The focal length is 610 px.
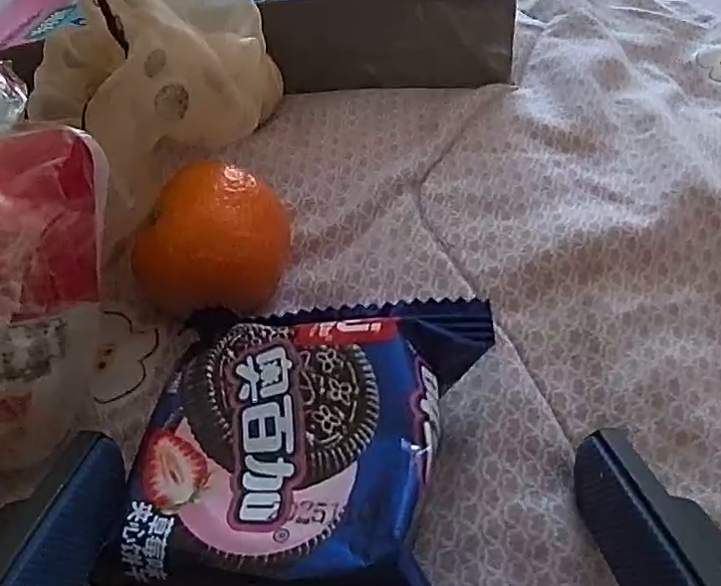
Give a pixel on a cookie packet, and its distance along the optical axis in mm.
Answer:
(301,449), 99 mm

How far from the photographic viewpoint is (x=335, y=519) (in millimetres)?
88

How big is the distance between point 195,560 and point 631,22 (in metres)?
0.28

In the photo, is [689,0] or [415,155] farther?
[689,0]

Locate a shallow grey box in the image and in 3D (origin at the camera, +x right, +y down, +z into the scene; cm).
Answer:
(410, 31), at (1.8, -9.0, 19.7)

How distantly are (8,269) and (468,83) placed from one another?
0.558 feet

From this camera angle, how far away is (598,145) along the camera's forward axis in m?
0.18

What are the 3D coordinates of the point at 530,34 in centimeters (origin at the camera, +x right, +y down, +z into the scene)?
(7.2, -10.9, 23.6)

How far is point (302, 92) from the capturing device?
213 millimetres

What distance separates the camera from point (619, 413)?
0.393 feet

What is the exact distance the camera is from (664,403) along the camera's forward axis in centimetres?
12.0

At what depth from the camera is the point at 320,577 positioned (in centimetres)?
8.2

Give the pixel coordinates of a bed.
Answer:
[659,190]

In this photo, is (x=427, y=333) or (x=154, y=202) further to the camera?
(x=154, y=202)

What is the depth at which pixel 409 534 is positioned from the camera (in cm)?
8.7

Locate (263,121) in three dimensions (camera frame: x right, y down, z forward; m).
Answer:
(-0.032, -0.056, 0.194)

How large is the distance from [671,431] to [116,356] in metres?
0.13

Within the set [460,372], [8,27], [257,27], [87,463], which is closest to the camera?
[87,463]

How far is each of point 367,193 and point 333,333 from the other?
66 mm

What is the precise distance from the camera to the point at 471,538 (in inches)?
4.14
